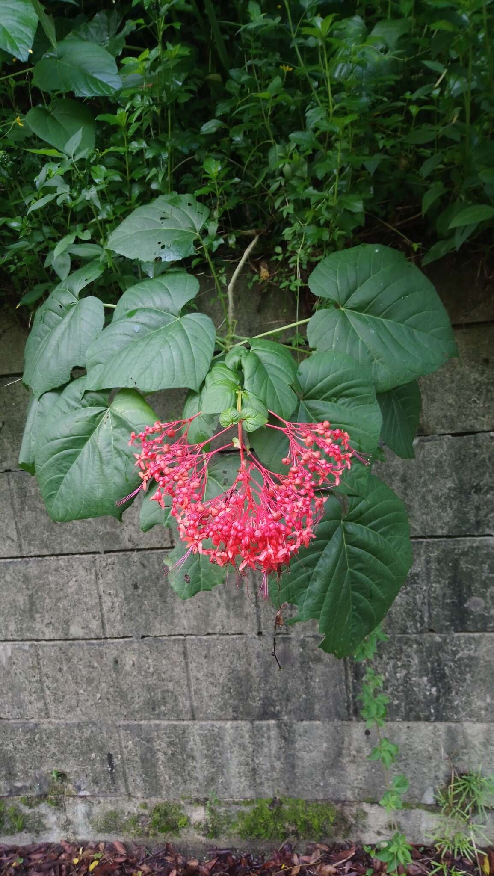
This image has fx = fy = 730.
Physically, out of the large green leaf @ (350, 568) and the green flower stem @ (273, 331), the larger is the large green leaf.
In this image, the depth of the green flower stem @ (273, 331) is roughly 1.5 m.
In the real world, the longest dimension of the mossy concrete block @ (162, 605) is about 0.4 m.
